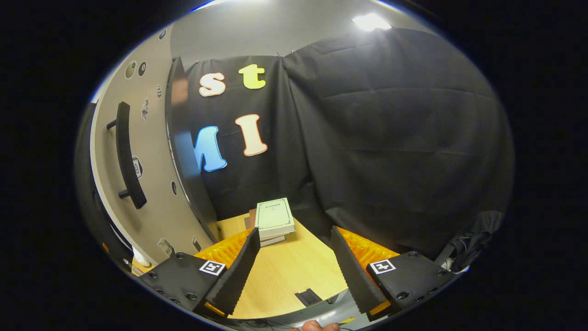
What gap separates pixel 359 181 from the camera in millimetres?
773

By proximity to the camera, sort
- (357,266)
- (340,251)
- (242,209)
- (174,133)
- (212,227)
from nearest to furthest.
1. (357,266)
2. (340,251)
3. (174,133)
4. (212,227)
5. (242,209)

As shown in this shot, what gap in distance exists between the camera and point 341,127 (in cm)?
76.1

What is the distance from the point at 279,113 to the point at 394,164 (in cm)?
77.1

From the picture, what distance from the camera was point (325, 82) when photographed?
0.726 m

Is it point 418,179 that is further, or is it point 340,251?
point 418,179

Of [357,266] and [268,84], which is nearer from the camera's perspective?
[357,266]

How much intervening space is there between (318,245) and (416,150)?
0.672 m

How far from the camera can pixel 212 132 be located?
2.408 ft

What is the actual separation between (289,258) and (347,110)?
33.94 inches

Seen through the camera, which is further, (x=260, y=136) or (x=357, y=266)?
(x=260, y=136)

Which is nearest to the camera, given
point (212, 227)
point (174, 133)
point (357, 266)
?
point (357, 266)

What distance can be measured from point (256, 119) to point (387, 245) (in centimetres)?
129.1

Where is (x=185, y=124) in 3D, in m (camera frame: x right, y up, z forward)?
(-0.466, 0.215, 0.474)

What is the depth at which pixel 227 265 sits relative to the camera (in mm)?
73

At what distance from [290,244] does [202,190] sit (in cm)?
48.1

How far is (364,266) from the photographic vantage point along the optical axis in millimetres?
69

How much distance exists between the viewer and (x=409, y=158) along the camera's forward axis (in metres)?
0.543

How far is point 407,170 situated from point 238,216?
98.2 centimetres

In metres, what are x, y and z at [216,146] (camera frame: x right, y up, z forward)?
(-0.452, 0.148, 0.751)

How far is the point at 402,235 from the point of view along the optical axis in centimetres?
63.4

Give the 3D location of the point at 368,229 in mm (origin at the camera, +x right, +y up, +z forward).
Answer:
(486, -449, 796)

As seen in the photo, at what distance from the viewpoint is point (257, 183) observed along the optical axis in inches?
35.10
